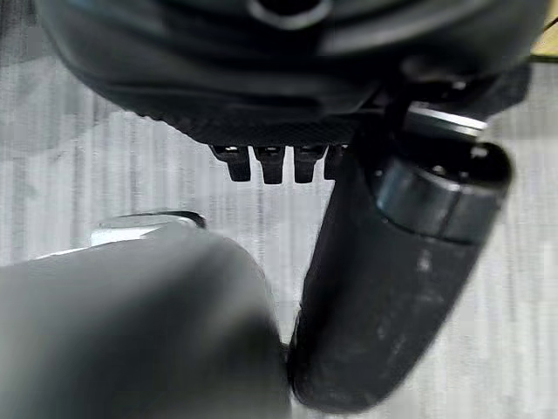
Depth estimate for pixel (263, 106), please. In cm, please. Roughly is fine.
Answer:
5
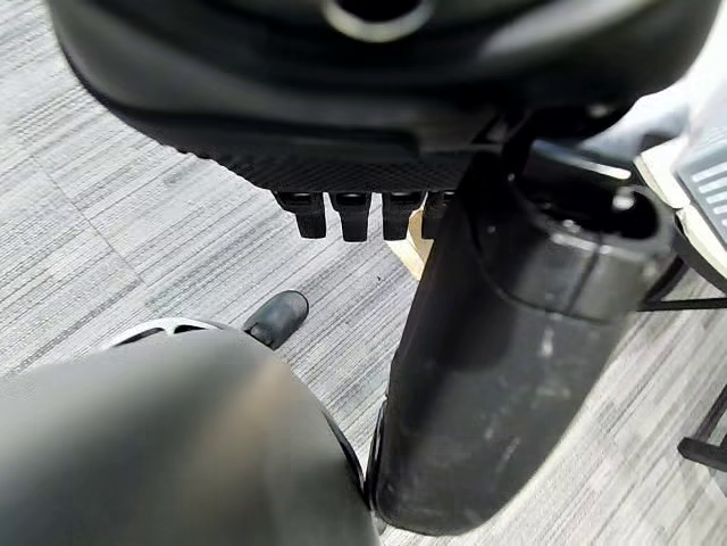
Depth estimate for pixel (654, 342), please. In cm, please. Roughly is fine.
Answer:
82
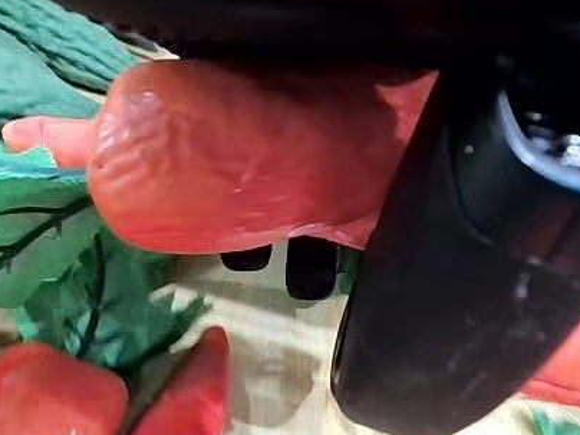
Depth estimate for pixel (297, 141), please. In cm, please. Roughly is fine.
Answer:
8
